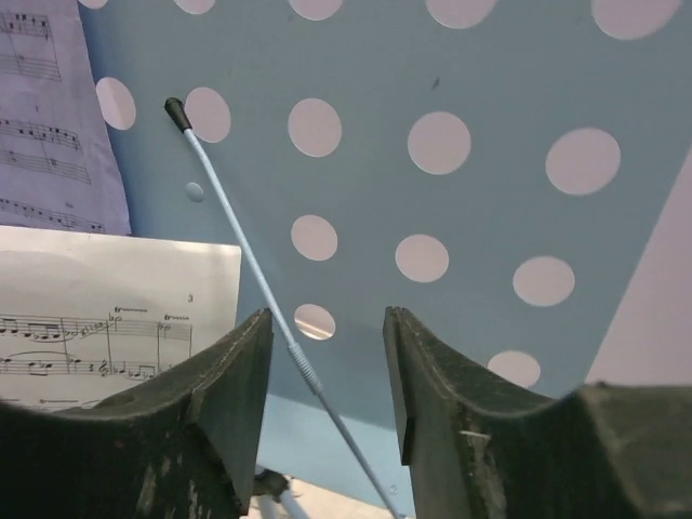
Query: Camera-to-point at [136, 24] range?
Result: ~14.5 cm
Query: How far does the point at [57, 37] lie from the point of view of this shot?
Result: ~15.7 cm
Query: Estimate depth: the point at [289, 380].
Result: ~20.5 cm
Query: Using depth, how far is the point at [155, 458] from the point at [20, 191]?
Result: ~20.6 cm
Query: i need the depth for the point at [20, 191]
Result: ~20.3 cm
